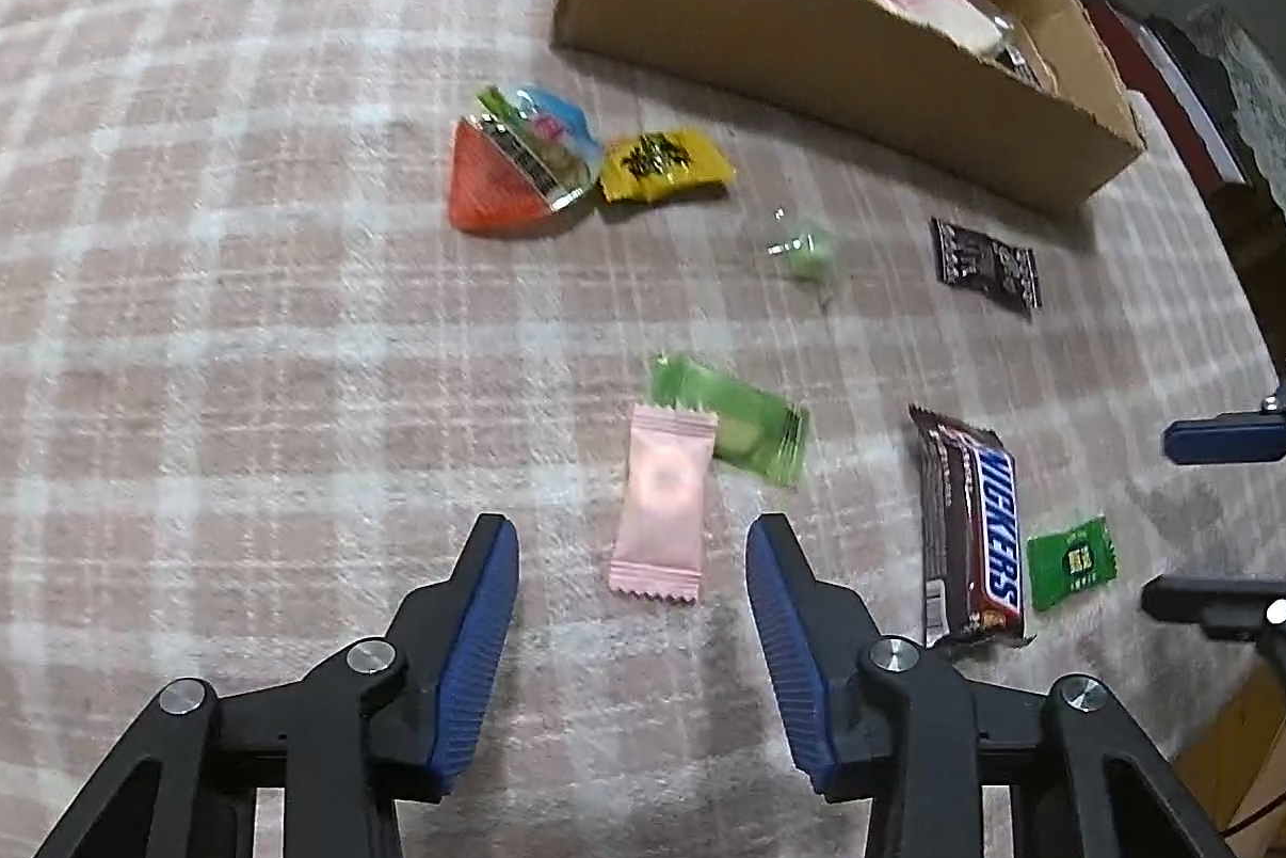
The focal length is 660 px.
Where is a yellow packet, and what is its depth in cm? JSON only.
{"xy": [662, 165], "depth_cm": 19.4}
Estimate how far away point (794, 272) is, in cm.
20.0
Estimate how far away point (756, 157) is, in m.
0.219
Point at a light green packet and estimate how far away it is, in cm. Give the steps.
Position in the image: (732, 416)
Opposite edges: (649, 377), (803, 454)
Size in the image = sqrt((803 - 649)**2 + (454 - 377)**2) = 172 px
Real size ~ 4.8 cm
Depth = focal length * real size / size in the image = 660 * 4.8 / 172 = 18.4 cm
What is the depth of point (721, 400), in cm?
17.7
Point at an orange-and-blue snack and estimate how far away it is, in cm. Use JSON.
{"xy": [518, 165], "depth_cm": 17.2}
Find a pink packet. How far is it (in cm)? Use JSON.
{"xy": [662, 507], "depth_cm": 15.9}
